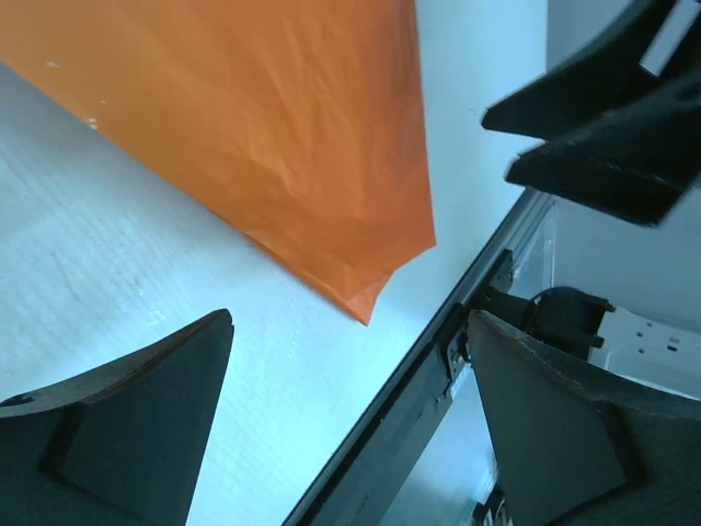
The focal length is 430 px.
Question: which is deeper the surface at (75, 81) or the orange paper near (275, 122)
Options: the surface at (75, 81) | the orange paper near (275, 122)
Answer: the orange paper near (275, 122)

